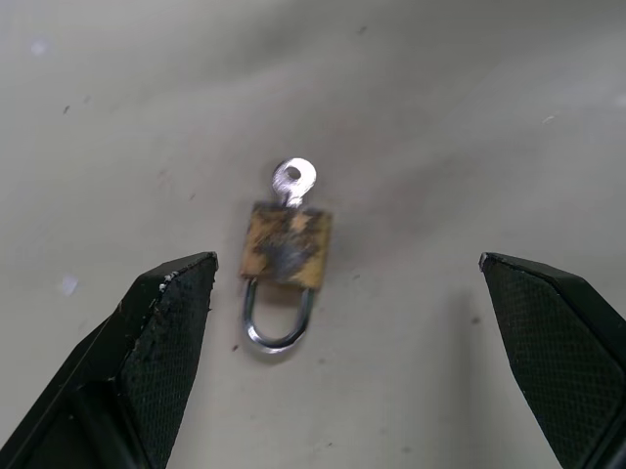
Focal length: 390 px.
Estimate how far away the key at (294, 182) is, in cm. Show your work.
Actual size ≈ 1.2 cm
Edges: (275, 170), (308, 191)
Size in the image = sqrt((308 - 275)^2 + (191 - 170)^2) = 39 px
Depth = focal length * actual size / size in the image = 390 * 1.2 / 39 = 12.0 cm
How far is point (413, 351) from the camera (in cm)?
10.7
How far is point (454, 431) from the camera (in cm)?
9.9
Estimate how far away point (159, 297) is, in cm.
6.8
